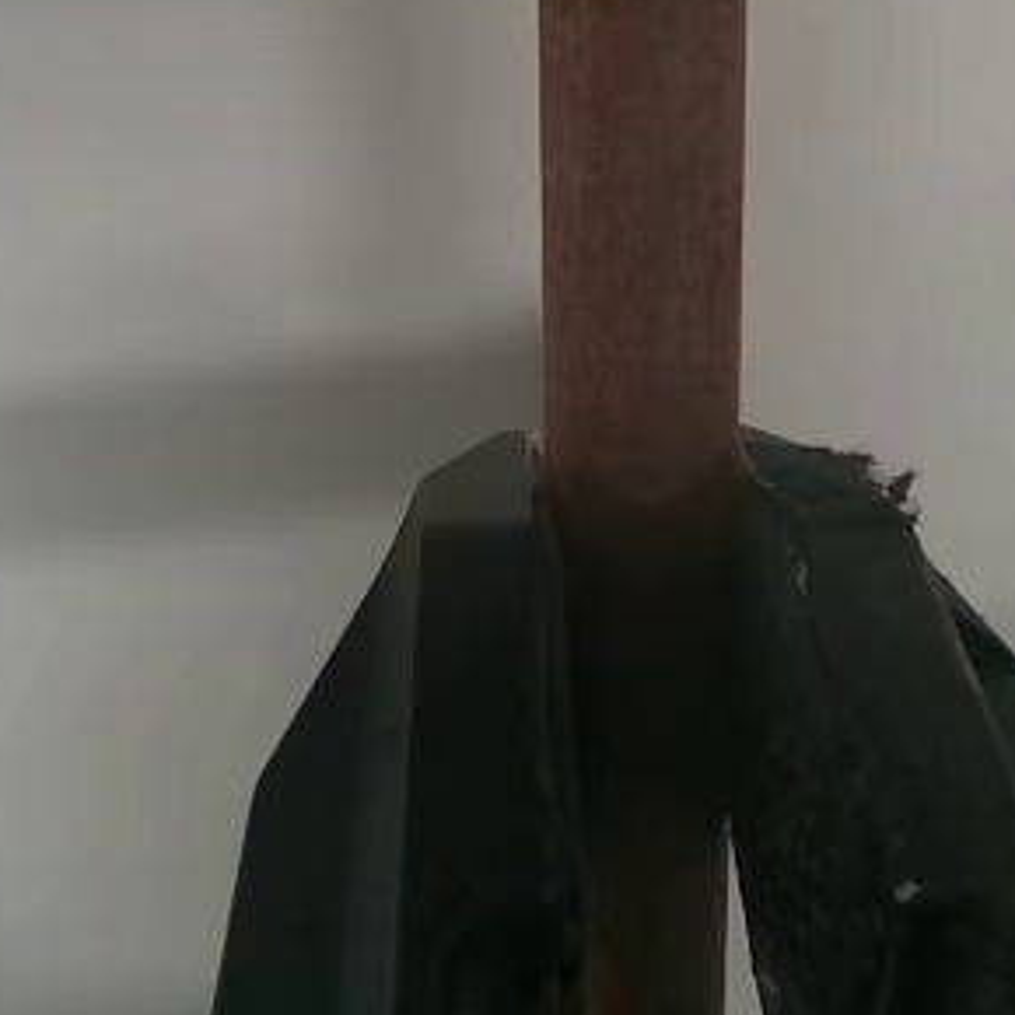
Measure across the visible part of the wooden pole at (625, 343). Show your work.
Actual span ≈ 1.2 cm
Edges: (544, 343), (740, 343)
Apparent span = 740 − 544 = 196 px
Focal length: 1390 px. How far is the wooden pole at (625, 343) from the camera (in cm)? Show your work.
Depth = focal length × actual span ÷ apparent span = 1390 × 1.2 ÷ 196 = 8.5 cm
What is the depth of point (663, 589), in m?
0.084
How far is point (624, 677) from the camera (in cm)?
8.5
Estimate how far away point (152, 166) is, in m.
0.126
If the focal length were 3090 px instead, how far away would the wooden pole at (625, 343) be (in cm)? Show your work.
Depth = focal length × actual span ÷ apparent span = 3090 × 1.2 ÷ 196 = 18.9 cm
